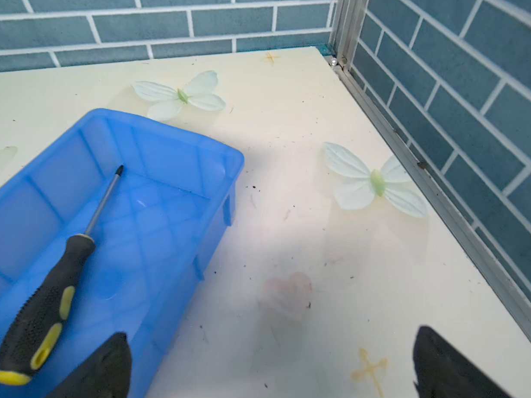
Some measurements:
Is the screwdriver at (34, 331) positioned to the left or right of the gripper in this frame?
Left
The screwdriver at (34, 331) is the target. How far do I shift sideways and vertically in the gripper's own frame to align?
5.2 in left; 2.5 in down
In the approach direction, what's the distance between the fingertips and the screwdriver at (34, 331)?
1.9 in
